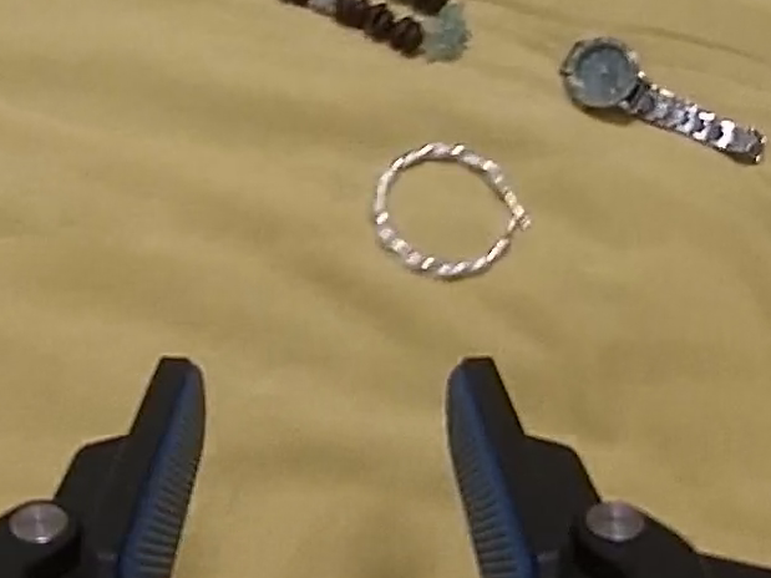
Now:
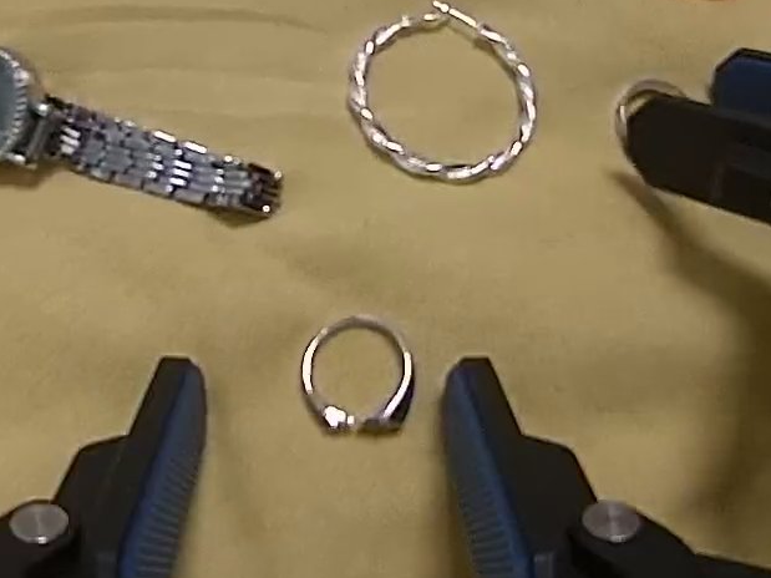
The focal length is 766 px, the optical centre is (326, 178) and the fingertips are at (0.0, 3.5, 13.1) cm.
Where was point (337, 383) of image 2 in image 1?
out of view
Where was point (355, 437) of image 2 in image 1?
out of view
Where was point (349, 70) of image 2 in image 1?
out of view
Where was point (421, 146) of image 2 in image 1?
out of view
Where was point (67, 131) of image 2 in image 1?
[645, 96]
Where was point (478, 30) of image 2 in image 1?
out of view
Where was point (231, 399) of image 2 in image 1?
[756, 246]
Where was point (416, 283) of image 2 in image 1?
out of view
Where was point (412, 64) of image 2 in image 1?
out of view
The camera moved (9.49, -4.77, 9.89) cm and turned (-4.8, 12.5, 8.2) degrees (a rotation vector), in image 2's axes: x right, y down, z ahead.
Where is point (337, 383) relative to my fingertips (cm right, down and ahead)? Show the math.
Match in image 1: out of view, so can't triangulate
Depth ≈ 12.4 cm
Right of the camera = (x - centre x) · depth / focal length = (337 - 326) · 12.4 / 766 = 0.2 cm
Down from the camera = (y - centre y) · depth / focal length = (383 - 178) · 12.4 / 766 = 3.3 cm
Offset = (right, down, depth) - fingertips = (0.2, 3.3, 12.4) - (0.0, 3.5, 13.1) = (0.2, -0.2, -0.7) cm
If I closed now, would that point be between the fingertips? yes
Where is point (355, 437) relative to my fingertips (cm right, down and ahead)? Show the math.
Match in image 1: out of view, so can't triangulate
Depth ≈ 12.0 cm
Right of the camera = (x - centre x) · depth / focal length = (355 - 326) · 12.0 / 766 = 0.5 cm
Down from the camera = (y - centre y) · depth / focal length = (437 - 178) · 12.0 / 766 = 4.1 cm
Offset = (right, down, depth) - fingertips = (0.5, 4.1, 12.0) - (0.0, 3.5, 13.1) = (0.5, 0.6, -1.1) cm
If I closed now, would that point be between the fingertips? yes
